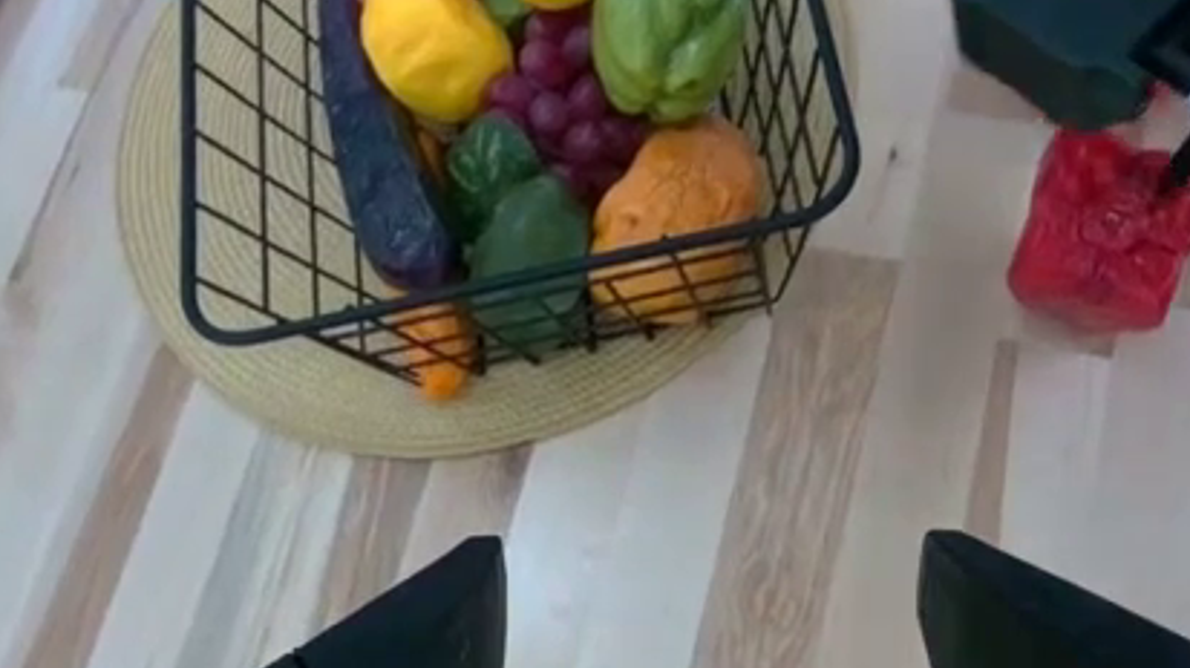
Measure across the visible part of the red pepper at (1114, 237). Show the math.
Physical size: about 5.3 cm
Edge pixels: (1031, 208), (1183, 262)
Apparent size = sqrt((1183 - 1031)^2 + (262 - 208)^2) = 161 px
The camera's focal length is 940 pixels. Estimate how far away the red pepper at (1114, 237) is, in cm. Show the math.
Distance from the camera = focal length * physical size / apparent size = 940 * 5.3 / 161 = 30.9 cm
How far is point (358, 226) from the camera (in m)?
0.375
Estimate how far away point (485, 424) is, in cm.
40.9
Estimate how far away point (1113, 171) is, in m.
0.321
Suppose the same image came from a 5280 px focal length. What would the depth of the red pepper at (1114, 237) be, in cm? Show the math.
Distance from the camera = focal length * physical size / apparent size = 5280 * 5.3 / 161 = 173.8 cm
